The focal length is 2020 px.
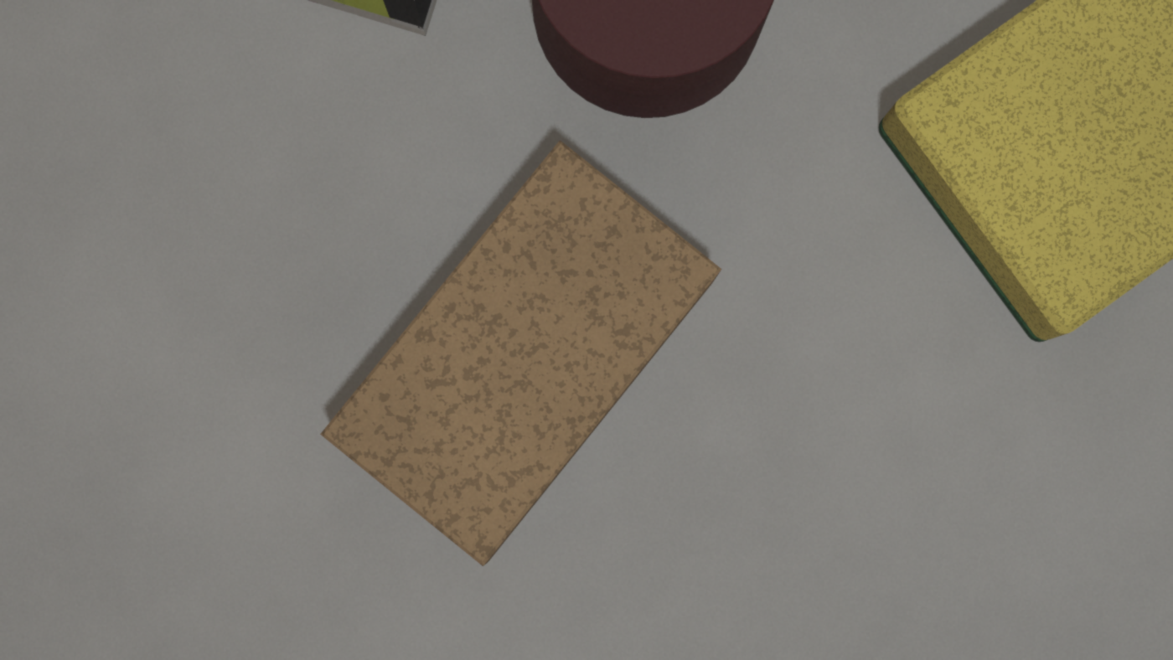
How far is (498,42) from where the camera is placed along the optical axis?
536mm

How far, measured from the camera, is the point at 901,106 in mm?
505

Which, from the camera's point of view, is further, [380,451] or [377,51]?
[377,51]

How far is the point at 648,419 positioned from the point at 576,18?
4.30 inches

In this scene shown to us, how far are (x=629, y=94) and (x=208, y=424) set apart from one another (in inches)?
5.48

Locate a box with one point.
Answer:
(521, 353)

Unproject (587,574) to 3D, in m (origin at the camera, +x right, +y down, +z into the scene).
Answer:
(0.000, 0.064, 0.524)

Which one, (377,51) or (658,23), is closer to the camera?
(658,23)

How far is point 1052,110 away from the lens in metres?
0.505

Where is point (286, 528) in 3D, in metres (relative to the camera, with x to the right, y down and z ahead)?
(-0.078, 0.051, 0.525)

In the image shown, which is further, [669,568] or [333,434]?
[669,568]

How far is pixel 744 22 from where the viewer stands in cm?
48.4

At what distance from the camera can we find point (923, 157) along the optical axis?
0.508 metres

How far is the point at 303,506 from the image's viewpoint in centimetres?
52.5

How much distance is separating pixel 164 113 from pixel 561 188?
11.4 centimetres

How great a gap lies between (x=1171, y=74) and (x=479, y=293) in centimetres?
18.1

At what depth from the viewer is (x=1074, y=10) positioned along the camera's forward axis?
50.7 cm

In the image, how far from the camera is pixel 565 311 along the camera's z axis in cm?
49.4
